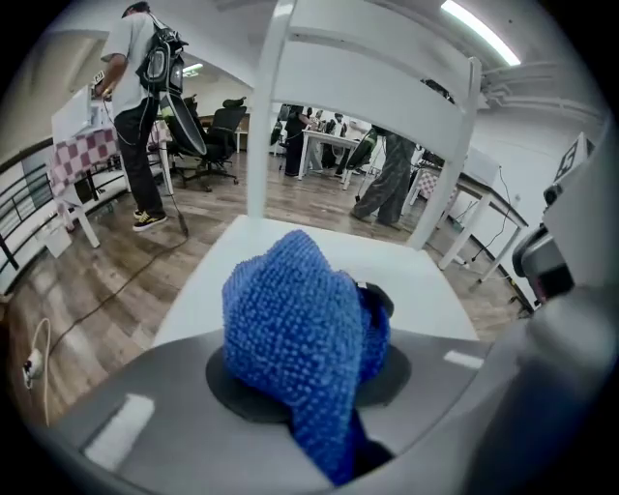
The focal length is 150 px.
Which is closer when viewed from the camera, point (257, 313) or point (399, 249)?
point (257, 313)

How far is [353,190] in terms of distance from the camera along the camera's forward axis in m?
2.363

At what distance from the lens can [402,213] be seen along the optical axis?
6.117 ft

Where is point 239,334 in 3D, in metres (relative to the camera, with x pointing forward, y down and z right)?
(0.061, 0.044, -0.032)

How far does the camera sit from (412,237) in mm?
274

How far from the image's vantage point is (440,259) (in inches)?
43.93

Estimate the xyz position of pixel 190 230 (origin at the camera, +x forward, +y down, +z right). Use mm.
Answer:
(847, -95, -782)

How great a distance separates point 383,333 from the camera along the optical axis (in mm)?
67

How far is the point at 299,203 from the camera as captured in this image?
1471mm

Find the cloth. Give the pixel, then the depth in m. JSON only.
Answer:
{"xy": [290, 328], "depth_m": 0.060}

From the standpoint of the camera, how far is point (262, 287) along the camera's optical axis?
2.51 inches

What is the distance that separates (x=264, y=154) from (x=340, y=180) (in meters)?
3.012

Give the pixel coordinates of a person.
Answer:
[134, 115]

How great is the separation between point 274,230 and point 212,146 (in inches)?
68.21

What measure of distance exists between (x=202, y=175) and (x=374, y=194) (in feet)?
6.540

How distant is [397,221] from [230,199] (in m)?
1.758

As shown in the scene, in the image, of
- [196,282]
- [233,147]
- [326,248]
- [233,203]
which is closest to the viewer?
[196,282]

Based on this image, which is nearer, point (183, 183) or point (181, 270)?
point (181, 270)

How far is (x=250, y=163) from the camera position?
0.203 m
